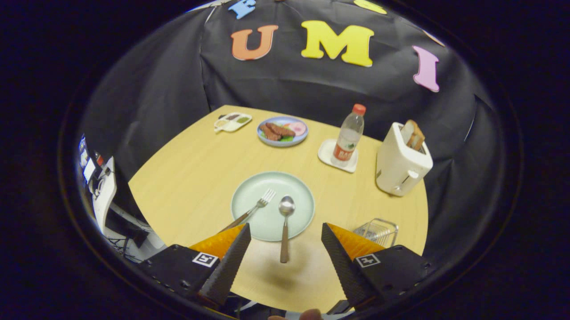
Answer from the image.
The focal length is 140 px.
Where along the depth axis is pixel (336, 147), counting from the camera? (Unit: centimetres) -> 41.9 centimetres.
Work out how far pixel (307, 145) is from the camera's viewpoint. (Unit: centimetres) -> 53.0 centimetres.
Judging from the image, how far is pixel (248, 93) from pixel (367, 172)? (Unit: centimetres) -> 80.2 centimetres.
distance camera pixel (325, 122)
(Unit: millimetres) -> 752 millimetres.
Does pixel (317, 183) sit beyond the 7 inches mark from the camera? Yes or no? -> Yes.
